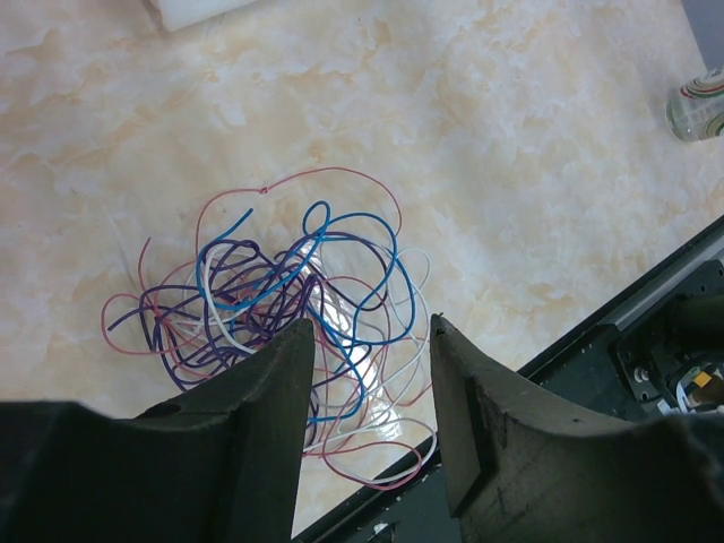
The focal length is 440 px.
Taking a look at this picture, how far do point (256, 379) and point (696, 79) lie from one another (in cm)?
55.5

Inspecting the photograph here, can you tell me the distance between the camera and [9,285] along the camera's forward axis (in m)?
0.213

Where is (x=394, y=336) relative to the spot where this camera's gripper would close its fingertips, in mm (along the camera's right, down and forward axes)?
(17, 24, 151)

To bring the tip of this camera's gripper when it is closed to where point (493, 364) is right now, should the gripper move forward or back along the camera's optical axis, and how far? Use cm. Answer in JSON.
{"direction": "back", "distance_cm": 4.8}

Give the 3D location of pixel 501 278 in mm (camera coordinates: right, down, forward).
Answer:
(105, 5, 346)

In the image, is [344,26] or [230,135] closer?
[230,135]

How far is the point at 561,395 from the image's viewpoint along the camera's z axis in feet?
1.170

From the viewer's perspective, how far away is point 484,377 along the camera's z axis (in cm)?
9.2

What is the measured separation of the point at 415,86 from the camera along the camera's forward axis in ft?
1.092

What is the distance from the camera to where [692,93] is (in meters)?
0.450

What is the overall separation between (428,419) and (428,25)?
29.8 cm

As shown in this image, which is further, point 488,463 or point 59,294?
point 59,294

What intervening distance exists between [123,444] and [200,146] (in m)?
0.247

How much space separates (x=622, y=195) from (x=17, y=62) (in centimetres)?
47.1

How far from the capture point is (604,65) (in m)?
0.436

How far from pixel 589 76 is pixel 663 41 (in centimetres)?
14.8

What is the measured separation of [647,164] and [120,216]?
476mm

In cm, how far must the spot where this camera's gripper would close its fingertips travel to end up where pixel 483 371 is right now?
5.8

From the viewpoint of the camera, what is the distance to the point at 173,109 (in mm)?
256

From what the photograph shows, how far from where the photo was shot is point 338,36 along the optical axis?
30.9 cm

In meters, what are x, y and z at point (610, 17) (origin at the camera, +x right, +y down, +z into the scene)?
(0.250, -0.262, 0.450)

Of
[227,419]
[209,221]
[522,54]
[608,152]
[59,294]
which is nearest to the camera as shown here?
[227,419]

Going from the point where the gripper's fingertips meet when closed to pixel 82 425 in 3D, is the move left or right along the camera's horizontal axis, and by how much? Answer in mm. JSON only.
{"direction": "left", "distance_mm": 26}

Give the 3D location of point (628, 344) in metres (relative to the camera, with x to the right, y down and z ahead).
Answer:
(0.230, 0.064, 0.387)

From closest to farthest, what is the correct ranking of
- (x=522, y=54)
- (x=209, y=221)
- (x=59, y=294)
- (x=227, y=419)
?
(x=227, y=419), (x=59, y=294), (x=209, y=221), (x=522, y=54)

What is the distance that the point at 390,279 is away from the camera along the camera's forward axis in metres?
0.304

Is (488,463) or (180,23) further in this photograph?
(180,23)
